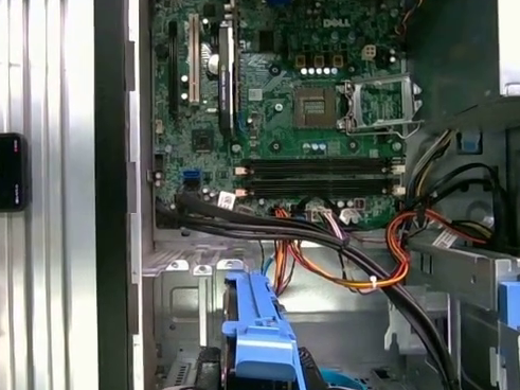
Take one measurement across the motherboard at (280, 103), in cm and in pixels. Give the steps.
Actual span ≈ 24.6 cm
Opposite edges: (155, 96), (407, 112)
Span in the image = √((407 - 155)² + (112 - 96)²) = 253 px
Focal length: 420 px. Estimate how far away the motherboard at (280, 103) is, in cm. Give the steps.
Distance from the camera = focal length · actual span / span in the image = 420 · 24.6 / 253 = 40.8 cm
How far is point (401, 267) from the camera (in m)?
0.337
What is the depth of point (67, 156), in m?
0.431
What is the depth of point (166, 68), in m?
0.411
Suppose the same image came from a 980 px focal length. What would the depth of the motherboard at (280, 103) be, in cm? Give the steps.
Distance from the camera = focal length · actual span / span in the image = 980 · 24.6 / 253 = 95.3 cm
